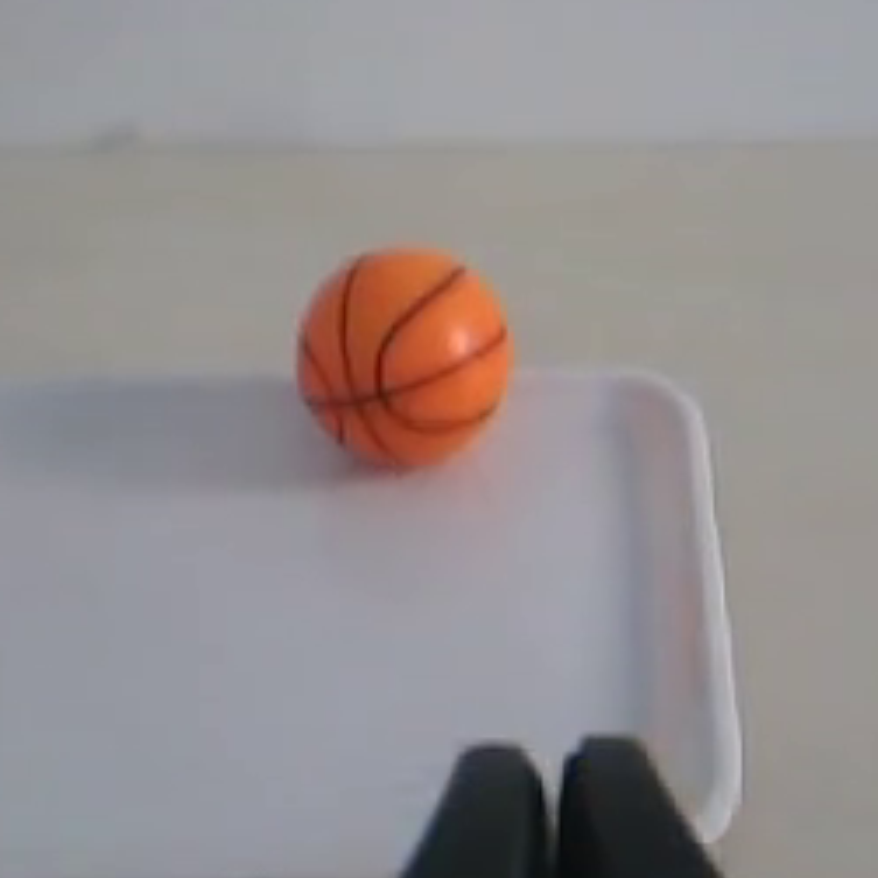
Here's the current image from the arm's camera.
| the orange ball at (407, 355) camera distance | 0.455 metres. |
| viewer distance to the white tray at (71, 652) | 0.431 metres. |
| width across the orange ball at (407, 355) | 0.059 metres. |
